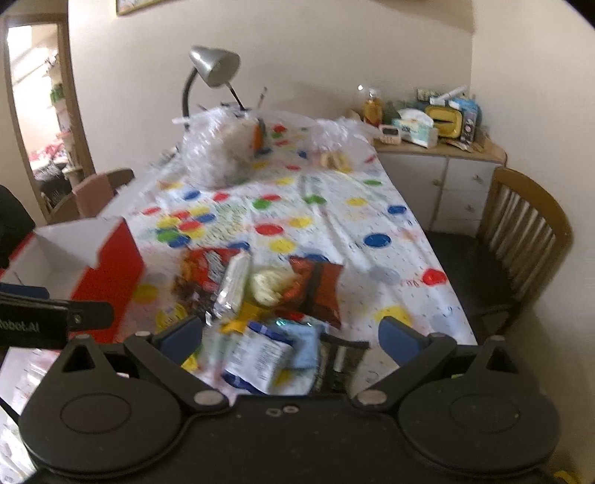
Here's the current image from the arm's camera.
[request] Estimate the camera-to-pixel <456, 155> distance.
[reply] 82.6 cm
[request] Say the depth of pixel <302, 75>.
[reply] 93.3 cm
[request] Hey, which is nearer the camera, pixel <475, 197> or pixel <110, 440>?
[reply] Pixel <110, 440>
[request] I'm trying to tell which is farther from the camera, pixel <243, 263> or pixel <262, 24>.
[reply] Pixel <262, 24>
